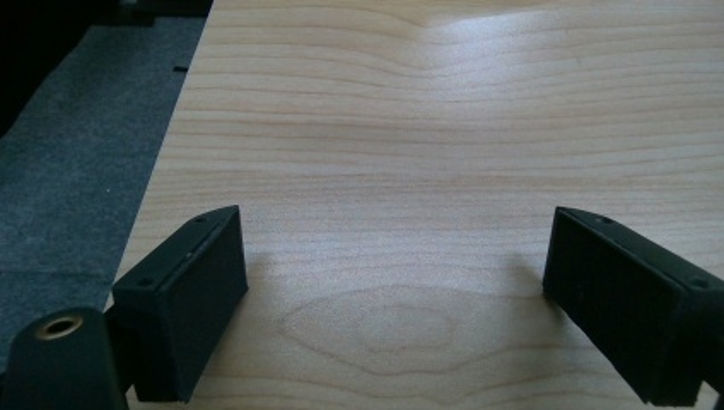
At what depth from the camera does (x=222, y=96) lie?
13.6 centimetres

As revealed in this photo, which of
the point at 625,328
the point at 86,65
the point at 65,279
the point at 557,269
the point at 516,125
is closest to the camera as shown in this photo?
the point at 625,328

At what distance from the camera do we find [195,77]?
0.14 m

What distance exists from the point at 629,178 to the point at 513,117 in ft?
0.14

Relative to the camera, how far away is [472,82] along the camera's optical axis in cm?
13.8

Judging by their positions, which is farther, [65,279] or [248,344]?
[65,279]

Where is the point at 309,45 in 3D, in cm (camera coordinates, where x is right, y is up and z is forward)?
(-2.1, 6.4, 14.8)

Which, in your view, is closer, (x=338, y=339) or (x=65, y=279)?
(x=338, y=339)

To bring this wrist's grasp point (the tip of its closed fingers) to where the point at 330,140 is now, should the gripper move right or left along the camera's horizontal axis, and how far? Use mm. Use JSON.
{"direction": "left", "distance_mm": 20}

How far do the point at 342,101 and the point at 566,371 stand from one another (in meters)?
0.11

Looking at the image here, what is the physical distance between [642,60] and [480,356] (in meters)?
0.13

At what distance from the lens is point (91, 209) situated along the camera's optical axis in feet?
2.72

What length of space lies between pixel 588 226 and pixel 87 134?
3.762 feet

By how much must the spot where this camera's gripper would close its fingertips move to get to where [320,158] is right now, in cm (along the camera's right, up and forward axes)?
(-2.3, 2.3, 0.9)

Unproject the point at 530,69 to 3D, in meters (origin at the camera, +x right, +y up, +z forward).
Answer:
(0.065, 0.052, 0.142)

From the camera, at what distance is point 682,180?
0.389 ft

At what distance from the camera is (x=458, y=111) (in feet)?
0.43

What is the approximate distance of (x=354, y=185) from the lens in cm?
11.7

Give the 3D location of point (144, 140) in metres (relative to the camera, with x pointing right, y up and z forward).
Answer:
(-0.541, 0.160, 0.916)

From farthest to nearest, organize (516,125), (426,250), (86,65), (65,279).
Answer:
1. (86,65)
2. (65,279)
3. (516,125)
4. (426,250)

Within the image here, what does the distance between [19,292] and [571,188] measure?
98.9cm

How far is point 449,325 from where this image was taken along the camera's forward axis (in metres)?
0.10

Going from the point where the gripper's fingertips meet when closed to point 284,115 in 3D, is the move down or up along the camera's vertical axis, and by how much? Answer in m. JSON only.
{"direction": "up", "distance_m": 0.039}

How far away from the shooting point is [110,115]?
958 mm

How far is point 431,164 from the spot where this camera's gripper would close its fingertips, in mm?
26

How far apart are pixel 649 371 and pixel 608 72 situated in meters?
0.12

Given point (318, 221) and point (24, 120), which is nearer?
point (318, 221)
